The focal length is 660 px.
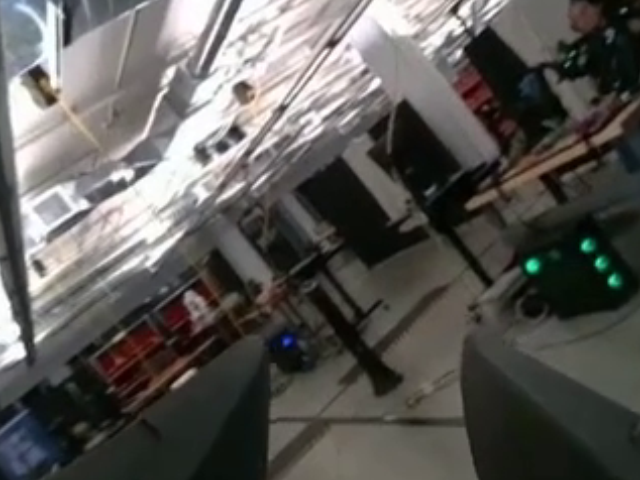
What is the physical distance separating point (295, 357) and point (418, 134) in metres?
2.665

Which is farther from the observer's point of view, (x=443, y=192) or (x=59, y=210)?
(x=59, y=210)

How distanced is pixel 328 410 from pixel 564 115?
2.724 meters

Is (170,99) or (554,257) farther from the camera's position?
(170,99)

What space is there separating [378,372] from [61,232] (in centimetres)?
272.0

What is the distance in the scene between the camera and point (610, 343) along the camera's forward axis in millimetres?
3115

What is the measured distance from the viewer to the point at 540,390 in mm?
84

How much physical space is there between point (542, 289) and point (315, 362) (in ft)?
9.583

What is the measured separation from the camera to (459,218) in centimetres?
439.9

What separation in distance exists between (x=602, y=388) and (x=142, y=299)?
3734 mm

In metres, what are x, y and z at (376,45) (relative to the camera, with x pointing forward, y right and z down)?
(5.097, 0.428, -1.494)

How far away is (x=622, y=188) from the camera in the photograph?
3.307 meters

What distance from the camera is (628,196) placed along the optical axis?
3.273m

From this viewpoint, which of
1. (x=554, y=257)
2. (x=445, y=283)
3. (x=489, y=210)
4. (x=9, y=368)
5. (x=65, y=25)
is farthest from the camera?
(x=445, y=283)

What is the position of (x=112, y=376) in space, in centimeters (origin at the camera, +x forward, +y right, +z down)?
(532.3, -170.4, 111.4)

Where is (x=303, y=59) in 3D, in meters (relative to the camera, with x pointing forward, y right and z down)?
(5.383, -0.137, -1.466)

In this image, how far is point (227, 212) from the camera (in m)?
5.633

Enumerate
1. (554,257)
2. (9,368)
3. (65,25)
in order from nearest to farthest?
(65,25), (554,257), (9,368)

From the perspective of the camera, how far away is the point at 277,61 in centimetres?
541.1

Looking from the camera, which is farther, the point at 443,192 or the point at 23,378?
the point at 23,378

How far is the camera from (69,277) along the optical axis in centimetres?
527.4

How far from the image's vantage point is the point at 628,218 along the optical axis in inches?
151.87

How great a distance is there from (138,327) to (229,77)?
2209mm
